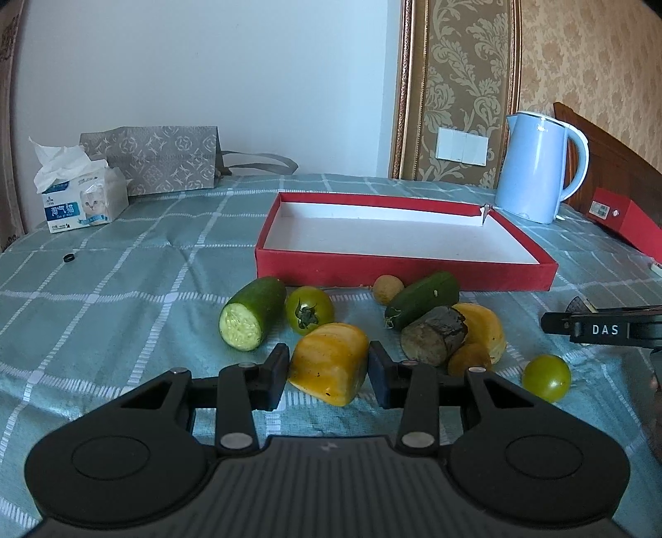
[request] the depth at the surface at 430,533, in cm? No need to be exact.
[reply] 3
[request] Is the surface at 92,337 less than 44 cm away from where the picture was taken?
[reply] yes
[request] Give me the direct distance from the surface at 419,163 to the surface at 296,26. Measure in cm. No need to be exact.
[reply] 51
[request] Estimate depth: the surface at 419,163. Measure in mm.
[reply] 780
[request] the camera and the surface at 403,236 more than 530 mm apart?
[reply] no
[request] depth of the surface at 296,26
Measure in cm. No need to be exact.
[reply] 63
